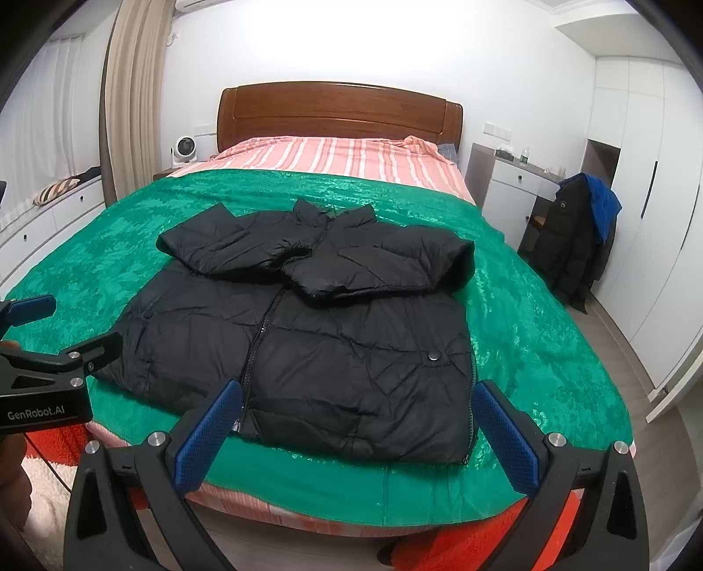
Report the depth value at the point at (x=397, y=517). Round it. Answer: Estimated at 0.20 m.
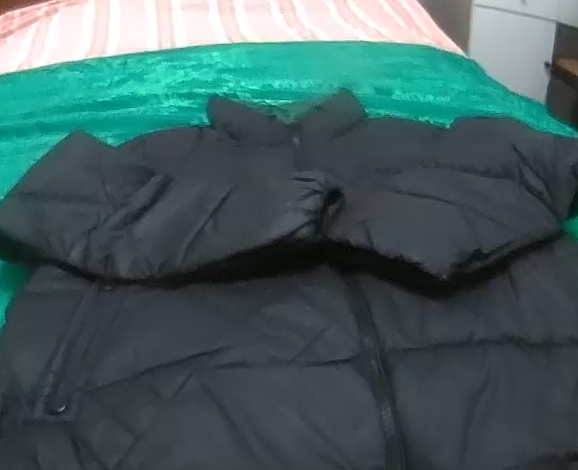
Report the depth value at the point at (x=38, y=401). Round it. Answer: Estimated at 0.26 m.
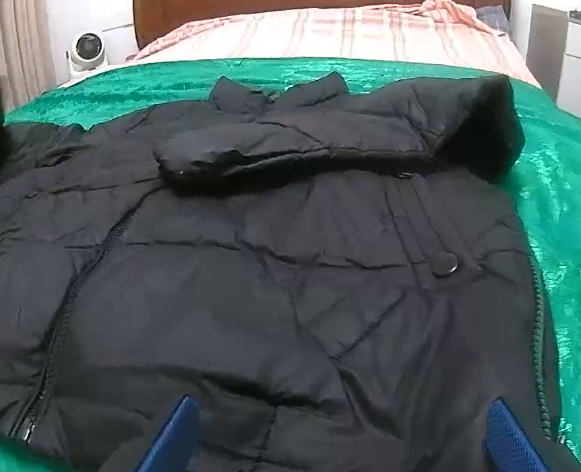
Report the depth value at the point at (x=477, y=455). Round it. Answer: Estimated at 0.11 m.
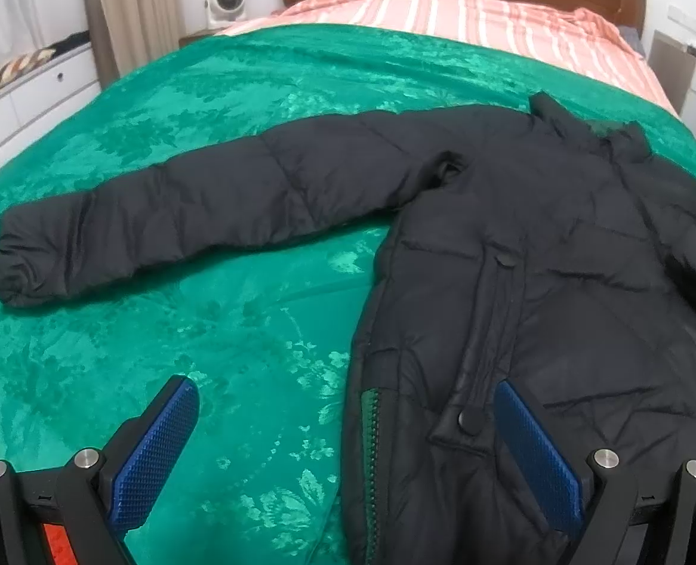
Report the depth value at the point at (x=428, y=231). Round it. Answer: Estimated at 0.24 m.
